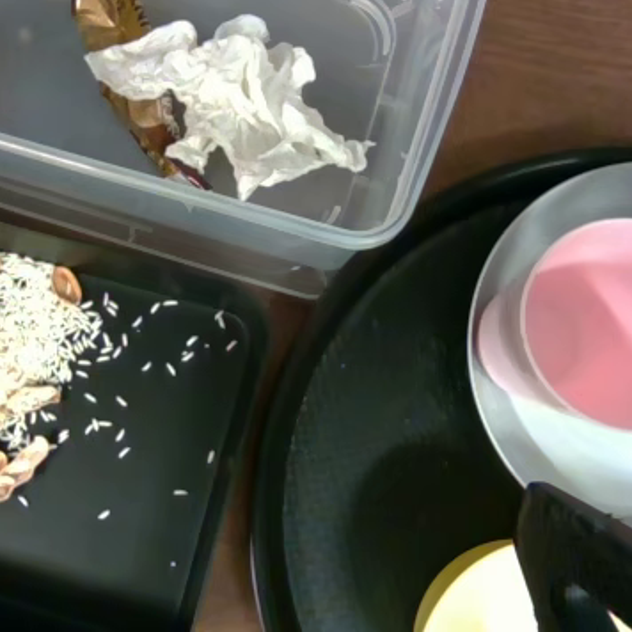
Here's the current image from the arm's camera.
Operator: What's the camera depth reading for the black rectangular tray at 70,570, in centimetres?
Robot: 28.0 centimeters
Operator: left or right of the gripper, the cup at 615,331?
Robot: right
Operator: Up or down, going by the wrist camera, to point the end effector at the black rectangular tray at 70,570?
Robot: down
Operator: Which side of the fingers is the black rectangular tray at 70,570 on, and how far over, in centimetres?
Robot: left 8.4 centimeters
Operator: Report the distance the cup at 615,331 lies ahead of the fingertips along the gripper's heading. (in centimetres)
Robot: 15.4 centimeters
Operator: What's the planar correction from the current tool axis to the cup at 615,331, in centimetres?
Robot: right 16.6 centimeters / down 4.6 centimeters
